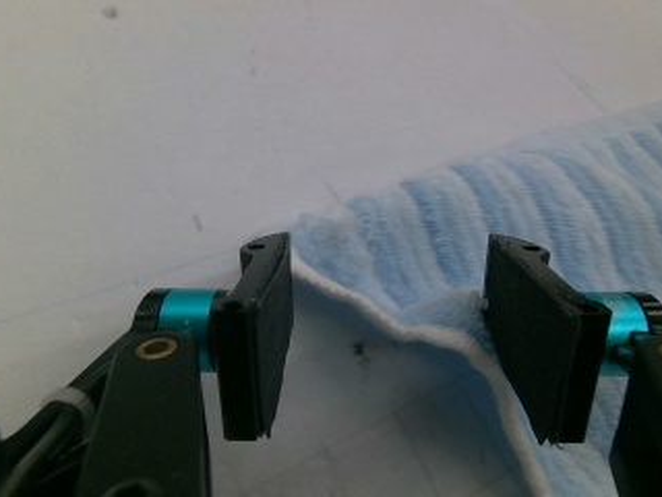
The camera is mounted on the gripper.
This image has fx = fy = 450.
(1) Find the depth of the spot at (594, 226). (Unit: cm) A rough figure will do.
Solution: Around 15cm.
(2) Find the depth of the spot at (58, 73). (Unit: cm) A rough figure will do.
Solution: Around 15cm.
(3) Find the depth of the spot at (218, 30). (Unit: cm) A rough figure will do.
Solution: Around 18cm.
